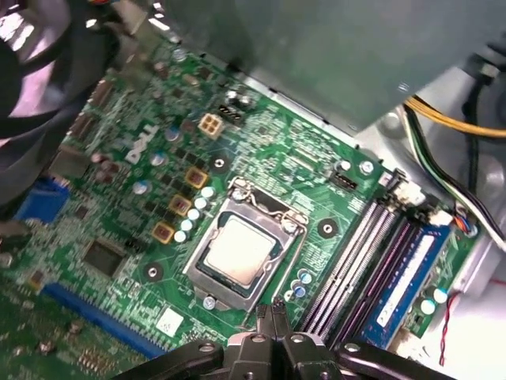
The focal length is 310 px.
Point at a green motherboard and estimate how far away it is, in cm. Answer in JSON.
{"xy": [166, 146], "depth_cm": 18.9}
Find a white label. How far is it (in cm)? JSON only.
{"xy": [425, 243], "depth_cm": 16.6}
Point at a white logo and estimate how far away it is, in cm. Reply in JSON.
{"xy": [150, 131], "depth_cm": 18.9}
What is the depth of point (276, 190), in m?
0.189
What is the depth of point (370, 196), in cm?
18.8
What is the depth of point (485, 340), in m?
0.192
